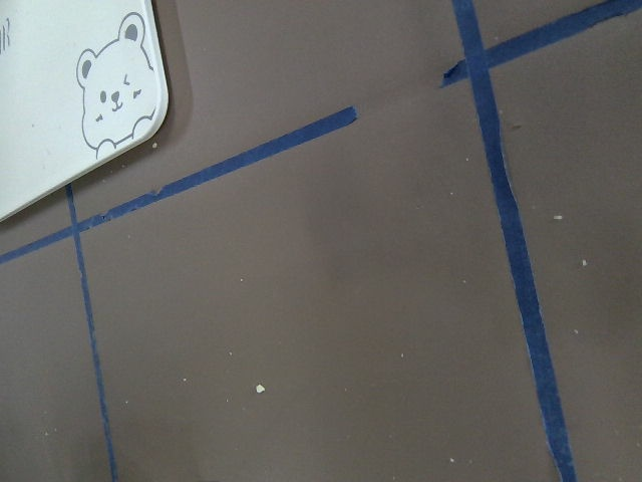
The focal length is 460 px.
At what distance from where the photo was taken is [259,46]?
31.4cm

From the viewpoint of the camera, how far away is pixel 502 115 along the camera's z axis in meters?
0.231

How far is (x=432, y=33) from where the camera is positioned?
248 mm

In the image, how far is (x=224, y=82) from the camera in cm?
33.4

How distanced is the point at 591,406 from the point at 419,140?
155 millimetres

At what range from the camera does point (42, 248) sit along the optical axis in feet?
1.615

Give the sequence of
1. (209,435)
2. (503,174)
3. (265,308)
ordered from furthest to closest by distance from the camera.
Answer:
(209,435), (265,308), (503,174)

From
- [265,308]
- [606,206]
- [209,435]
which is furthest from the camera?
[209,435]

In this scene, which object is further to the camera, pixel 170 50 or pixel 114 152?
pixel 114 152

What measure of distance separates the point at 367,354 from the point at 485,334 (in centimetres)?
7.2

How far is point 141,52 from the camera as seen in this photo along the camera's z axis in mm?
378

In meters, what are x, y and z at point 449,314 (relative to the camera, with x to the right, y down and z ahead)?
(0.069, 0.041, 0.251)

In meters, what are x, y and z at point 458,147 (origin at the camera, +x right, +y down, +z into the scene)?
(0.072, -0.048, 0.243)

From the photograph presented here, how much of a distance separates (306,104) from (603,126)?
16.6 centimetres

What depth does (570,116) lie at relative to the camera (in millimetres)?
214

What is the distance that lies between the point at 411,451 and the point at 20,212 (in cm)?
48.6

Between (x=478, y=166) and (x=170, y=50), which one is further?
(x=170, y=50)

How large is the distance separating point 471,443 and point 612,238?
0.127 metres

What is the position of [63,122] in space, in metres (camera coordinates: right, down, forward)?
(-0.251, -0.114, 0.450)

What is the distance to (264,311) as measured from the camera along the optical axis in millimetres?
324

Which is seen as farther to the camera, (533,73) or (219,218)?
(219,218)

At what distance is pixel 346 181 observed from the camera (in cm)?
28.2

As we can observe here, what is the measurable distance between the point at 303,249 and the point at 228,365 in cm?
11.4
